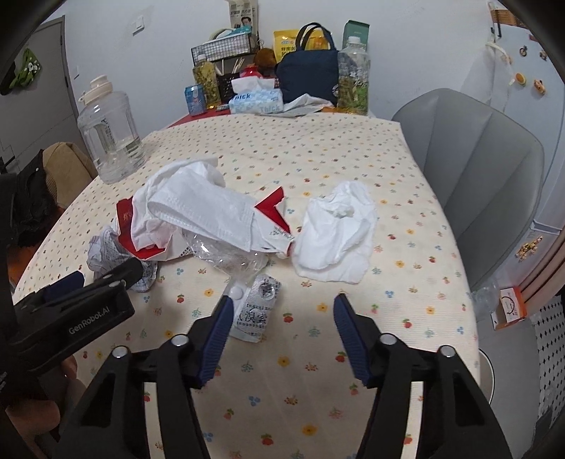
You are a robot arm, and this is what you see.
Prompt: In 'from the camera, the white face mask is on the ___ of the white tissue', which option is incorrect, right or left?
Response: Right.

Prompt: If the picture were mirrored top-to-bottom, would the foil blister pack then sit nearer the top edge than the white face mask?
Response: Yes.

Prompt: If a robot told to pick up whichever of the white face mask or the white tissue is on the left grabbed the wrong one, which did it grab?
Response: The white tissue.

Prompt: If the gripper ignored the item closer to the image's top edge, which of the foil blister pack or the white face mask would it pick?
Response: The foil blister pack.

